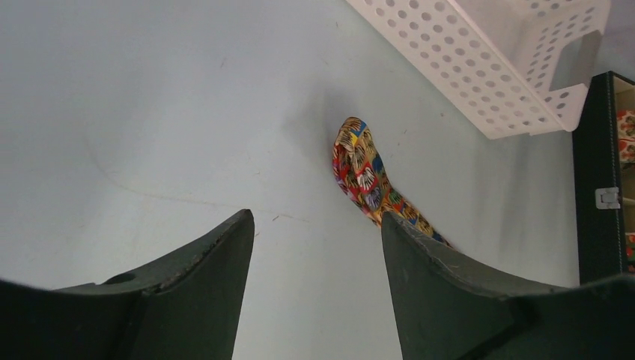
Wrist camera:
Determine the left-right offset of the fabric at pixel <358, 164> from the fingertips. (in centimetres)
right 3.2
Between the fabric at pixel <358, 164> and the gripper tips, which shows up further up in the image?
the fabric at pixel <358, 164>
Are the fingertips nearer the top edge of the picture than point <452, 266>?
yes
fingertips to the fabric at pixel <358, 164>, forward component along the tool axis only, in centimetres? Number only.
8.5
